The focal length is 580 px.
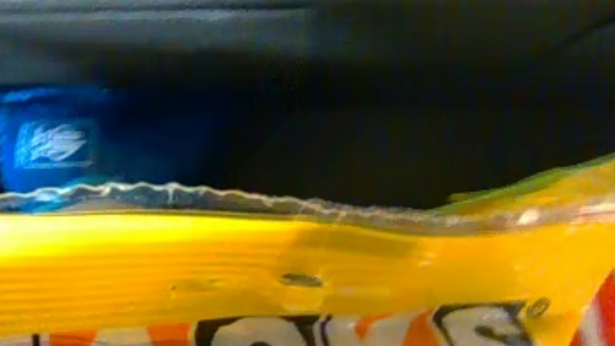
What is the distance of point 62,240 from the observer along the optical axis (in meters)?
0.065

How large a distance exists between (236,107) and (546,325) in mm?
79

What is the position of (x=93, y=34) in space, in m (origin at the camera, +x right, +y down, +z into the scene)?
(-0.033, -0.021, 0.085)

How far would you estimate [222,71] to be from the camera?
0.108 meters

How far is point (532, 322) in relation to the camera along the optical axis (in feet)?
0.266

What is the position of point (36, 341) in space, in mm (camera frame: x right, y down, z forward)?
(-33, 21, 66)

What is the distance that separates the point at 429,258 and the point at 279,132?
0.073m

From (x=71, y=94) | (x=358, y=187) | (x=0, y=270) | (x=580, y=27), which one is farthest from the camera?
(x=358, y=187)

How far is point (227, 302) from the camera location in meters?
0.071

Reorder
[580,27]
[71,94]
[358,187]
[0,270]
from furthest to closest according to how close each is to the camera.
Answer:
[358,187] → [71,94] → [580,27] → [0,270]

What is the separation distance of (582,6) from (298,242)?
2.02 inches

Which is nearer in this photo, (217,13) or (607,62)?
(217,13)

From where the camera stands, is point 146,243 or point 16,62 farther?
point 16,62

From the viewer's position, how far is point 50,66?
0.099m

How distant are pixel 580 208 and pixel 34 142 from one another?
0.097 m

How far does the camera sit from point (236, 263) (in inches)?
2.75

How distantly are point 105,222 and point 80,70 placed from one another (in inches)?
1.86

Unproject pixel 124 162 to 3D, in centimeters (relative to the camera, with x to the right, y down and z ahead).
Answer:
(-3.7, -0.2, 11.3)

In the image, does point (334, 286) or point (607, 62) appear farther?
point (607, 62)

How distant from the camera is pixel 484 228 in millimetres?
79

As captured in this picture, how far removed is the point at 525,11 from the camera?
8.6cm

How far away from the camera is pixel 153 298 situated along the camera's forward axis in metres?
0.069

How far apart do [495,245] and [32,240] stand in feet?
0.193
